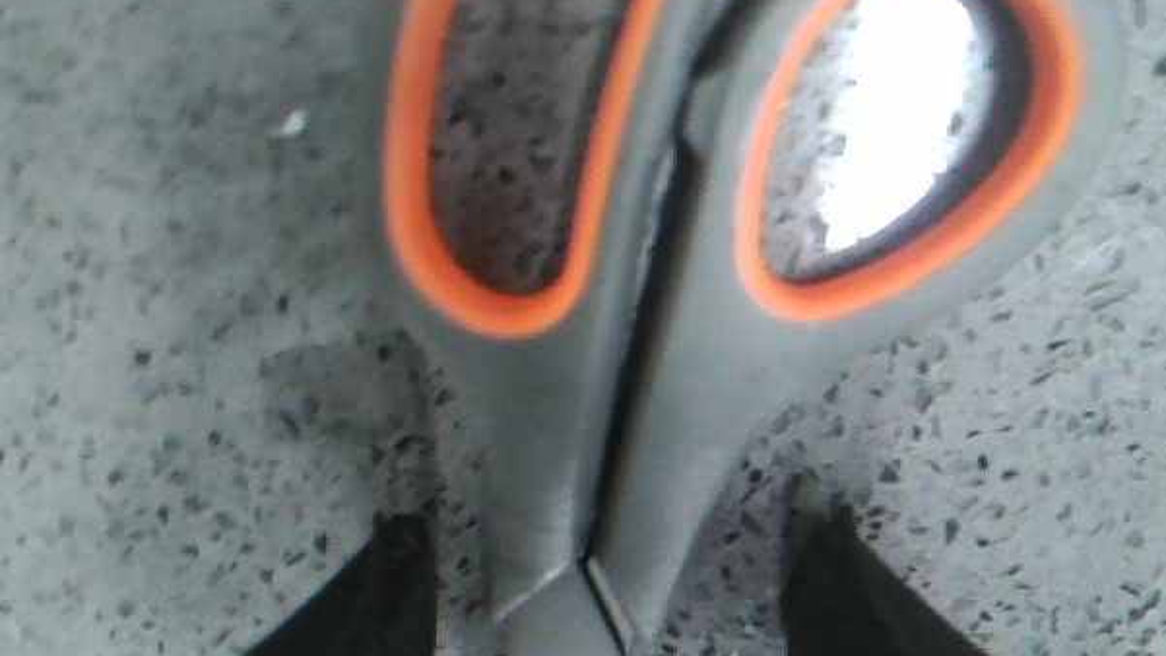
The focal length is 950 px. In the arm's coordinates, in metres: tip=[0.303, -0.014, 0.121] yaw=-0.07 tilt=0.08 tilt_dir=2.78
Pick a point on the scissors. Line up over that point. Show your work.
Scissors: at (639, 369)
Where the gripper would land: (621, 555)
Offset right in the picture ≈ 0.001 m
Offset up in the picture ≈ 0.025 m
Picture right, in the arm's axes = (cos(yaw), sin(yaw)) = (cos(-0.07), sin(-0.07)) = (0.998, -0.070)
Picture up, in the arm's axes = (-sin(yaw), cos(yaw)) = (0.070, 0.998)
Move = offset right × picture right + offset up × picture up = 0.001 × (0.998, -0.070) + 0.025 × (0.070, 0.998) = (0.003, 0.025) m
New position = tip + move = (0.303, -0.014) + (0.003, 0.025) = (0.306, 0.011) m
Length of the move = √(0.003² + 0.025²) = 0.025 m
Lined up already (within 0.02 m)? 0.025 ≥ 0.02, so no
